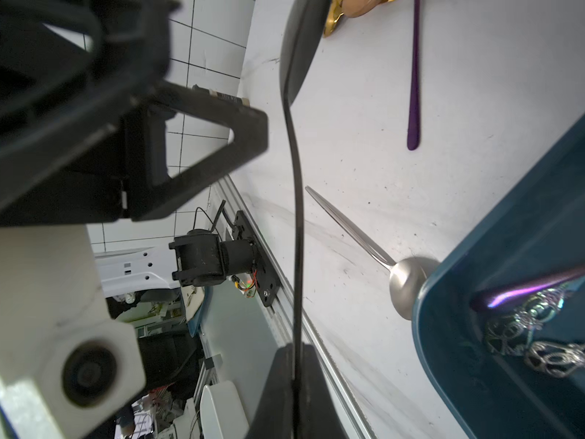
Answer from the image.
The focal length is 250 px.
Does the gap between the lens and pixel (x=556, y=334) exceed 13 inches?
No
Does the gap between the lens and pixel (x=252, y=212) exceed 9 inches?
Yes
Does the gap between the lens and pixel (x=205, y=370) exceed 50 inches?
No
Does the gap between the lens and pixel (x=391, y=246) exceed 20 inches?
No
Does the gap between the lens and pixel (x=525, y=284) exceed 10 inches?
No
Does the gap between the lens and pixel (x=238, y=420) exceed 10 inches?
Yes
